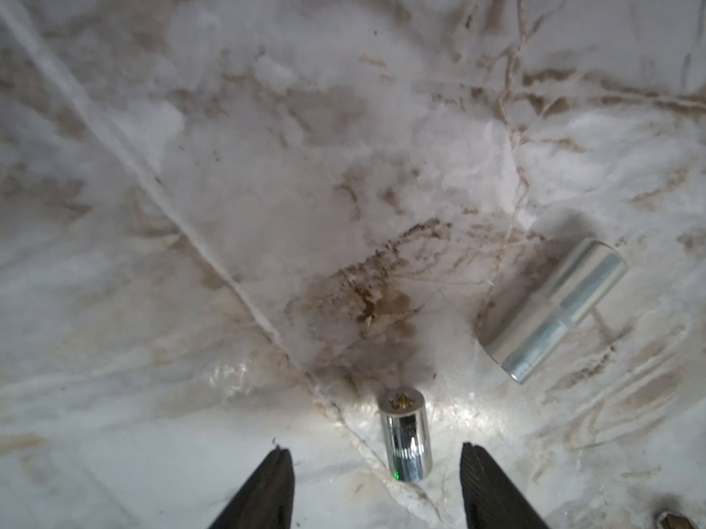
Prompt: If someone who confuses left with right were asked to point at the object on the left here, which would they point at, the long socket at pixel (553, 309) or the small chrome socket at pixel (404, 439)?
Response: The long socket.

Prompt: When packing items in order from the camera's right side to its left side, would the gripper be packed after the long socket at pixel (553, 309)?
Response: Yes.

